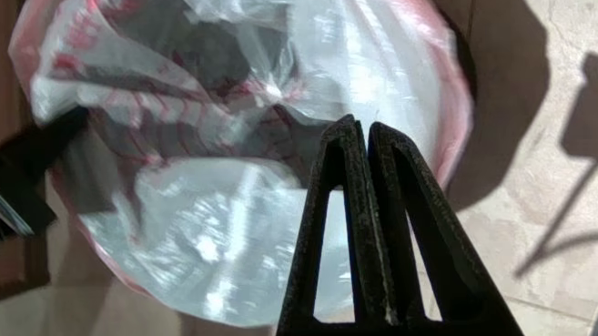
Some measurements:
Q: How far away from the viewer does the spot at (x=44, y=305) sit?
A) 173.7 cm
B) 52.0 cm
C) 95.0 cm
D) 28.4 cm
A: C
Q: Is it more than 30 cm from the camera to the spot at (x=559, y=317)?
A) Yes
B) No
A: A
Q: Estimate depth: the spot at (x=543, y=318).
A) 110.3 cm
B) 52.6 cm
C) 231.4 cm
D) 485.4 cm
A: B
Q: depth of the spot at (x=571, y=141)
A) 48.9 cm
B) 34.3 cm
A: A
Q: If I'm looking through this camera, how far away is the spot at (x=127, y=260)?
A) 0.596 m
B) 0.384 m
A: B
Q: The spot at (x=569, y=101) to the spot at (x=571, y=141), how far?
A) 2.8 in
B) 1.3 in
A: B
